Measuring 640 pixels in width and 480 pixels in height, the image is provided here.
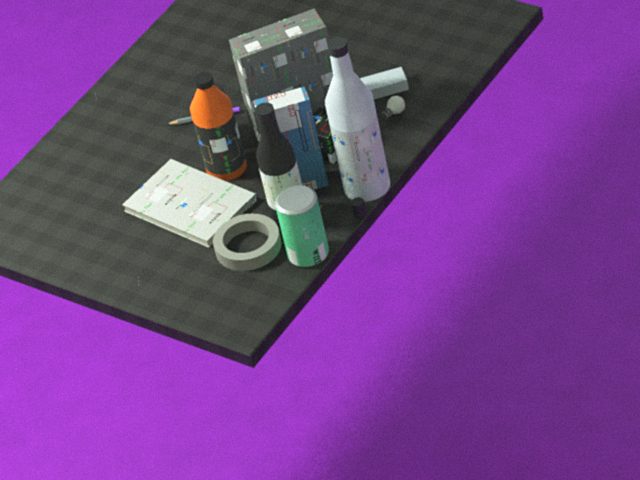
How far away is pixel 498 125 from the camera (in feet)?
17.969

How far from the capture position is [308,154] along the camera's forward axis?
4157 mm

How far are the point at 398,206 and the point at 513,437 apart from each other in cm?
70.9

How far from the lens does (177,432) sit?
4.982 m

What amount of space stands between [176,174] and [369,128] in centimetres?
37.9

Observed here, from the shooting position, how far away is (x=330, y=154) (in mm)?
4233

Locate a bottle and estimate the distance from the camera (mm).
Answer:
[355, 129], 4061 mm

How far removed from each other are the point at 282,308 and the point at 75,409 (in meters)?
1.160

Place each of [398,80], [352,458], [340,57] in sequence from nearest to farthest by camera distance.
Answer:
[340,57], [398,80], [352,458]

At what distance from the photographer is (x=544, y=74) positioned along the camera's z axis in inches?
219.41

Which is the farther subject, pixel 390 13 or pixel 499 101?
pixel 499 101

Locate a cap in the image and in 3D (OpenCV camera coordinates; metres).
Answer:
(358, 207), at (0.062, -0.052, 4.122)

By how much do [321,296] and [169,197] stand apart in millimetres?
1006

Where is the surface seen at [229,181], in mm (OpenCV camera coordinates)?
(-150, -97, 4258)

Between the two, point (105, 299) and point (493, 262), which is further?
point (493, 262)

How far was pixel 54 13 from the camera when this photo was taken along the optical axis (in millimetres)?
6031

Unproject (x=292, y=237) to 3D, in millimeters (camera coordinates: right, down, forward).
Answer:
(-43, -4, 4033)

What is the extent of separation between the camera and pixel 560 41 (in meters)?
5.645

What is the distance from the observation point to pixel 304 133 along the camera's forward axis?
4.127 meters
